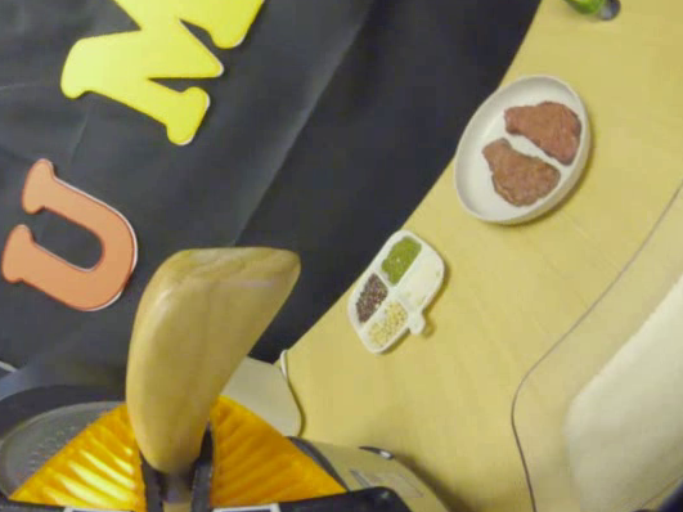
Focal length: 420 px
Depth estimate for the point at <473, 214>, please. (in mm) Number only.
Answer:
501
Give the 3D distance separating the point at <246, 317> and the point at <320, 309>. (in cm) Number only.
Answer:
70.8
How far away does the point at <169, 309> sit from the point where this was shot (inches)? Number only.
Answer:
3.0
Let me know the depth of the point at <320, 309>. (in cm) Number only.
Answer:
78.6
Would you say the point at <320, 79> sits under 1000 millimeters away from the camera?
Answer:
Yes
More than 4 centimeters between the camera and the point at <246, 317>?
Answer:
Yes
